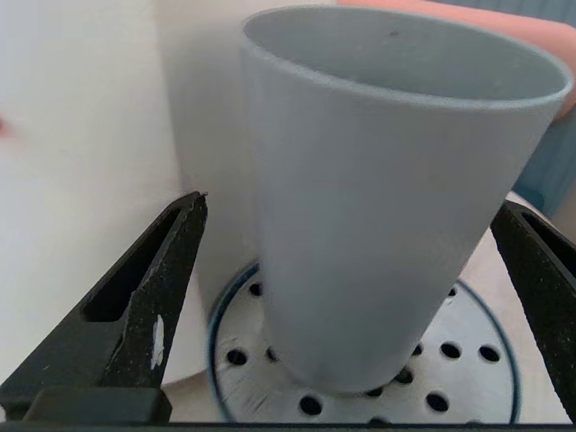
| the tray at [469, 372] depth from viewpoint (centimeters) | 14.9 |
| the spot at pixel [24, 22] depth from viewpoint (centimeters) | 9.7 |
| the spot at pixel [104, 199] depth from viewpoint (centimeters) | 13.0 |
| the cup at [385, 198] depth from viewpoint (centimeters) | 8.4 |
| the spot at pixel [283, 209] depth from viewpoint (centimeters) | 10.3 |
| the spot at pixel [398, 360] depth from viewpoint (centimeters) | 13.9 |
